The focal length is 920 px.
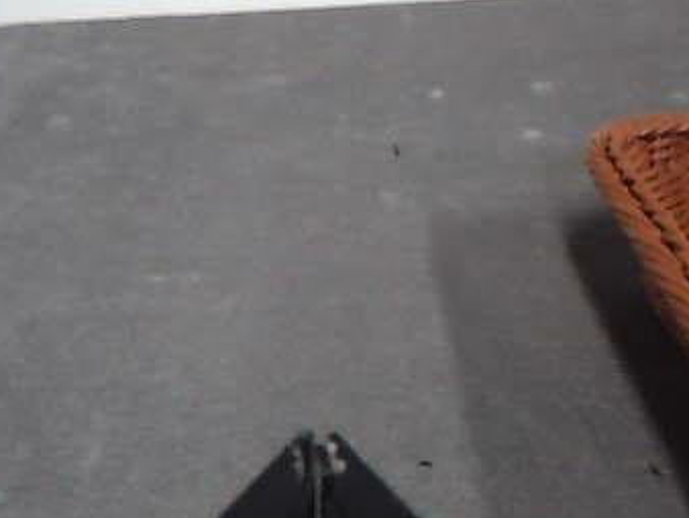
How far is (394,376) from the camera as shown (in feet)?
1.144

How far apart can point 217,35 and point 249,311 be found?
1.241ft

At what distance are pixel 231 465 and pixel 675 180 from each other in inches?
8.40

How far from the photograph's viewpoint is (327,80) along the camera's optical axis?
0.615 metres

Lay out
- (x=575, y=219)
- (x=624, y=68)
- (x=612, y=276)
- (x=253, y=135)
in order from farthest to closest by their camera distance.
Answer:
1. (x=624, y=68)
2. (x=253, y=135)
3. (x=575, y=219)
4. (x=612, y=276)

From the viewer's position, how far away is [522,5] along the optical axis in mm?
731

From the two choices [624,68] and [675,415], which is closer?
[675,415]

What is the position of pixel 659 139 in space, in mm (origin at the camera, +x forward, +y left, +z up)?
(378, -126, 48)

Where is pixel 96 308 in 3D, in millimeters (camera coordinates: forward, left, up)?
(397, 107, -22)

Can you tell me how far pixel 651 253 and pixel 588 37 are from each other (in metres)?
0.398

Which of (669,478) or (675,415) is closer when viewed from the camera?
(669,478)

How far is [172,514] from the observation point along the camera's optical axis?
294 millimetres

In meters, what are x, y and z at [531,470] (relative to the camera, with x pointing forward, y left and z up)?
(0.305, -0.061, -0.069)

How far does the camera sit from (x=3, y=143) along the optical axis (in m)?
0.554

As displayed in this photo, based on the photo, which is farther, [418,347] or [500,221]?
[500,221]

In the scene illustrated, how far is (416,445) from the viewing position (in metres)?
0.316

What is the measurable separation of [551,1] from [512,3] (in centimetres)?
2.9

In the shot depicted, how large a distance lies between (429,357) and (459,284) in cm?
5.3

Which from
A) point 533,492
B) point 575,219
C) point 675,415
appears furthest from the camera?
point 575,219

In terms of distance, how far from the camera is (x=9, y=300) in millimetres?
405

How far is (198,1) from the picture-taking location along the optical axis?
2.453 ft

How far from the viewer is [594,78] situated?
1.946 feet

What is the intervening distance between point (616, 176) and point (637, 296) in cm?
6.7
